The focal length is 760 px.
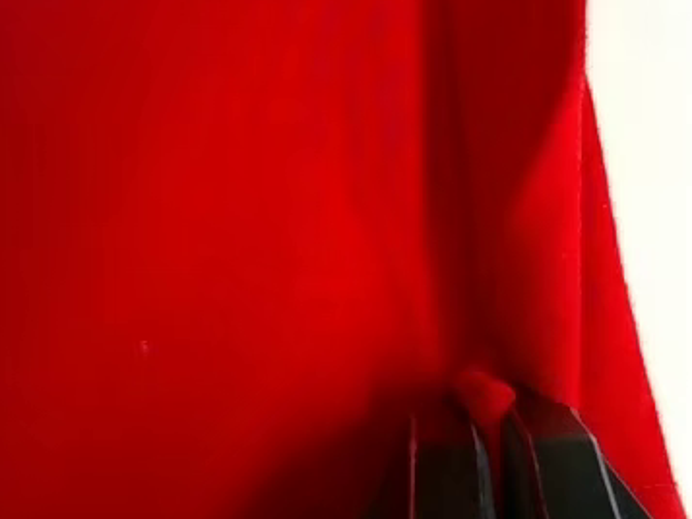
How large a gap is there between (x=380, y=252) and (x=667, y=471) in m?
0.054

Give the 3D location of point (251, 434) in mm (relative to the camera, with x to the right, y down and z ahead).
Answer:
(-11, 19, 85)

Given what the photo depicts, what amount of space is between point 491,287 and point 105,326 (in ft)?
0.150

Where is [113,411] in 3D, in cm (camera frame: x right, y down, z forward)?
(-2.4, 1.6, 8.1)

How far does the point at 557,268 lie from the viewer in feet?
0.310

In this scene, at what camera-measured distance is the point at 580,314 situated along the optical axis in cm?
9.6

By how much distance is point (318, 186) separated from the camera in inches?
3.88

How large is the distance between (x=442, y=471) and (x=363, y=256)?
0.035 metres

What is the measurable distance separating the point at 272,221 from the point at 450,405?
3.1 cm

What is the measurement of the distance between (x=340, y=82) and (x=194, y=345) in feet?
0.133

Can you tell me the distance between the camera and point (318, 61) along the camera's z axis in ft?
0.342

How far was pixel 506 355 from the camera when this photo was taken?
0.092m

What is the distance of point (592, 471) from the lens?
66 millimetres

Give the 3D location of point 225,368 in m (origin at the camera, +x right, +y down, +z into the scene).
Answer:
(-0.013, 0.012, 0.087)

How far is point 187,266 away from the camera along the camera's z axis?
89 millimetres

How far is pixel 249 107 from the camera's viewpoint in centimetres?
9.9

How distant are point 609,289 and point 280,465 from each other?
0.050 meters

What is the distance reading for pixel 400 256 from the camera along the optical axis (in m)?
0.098
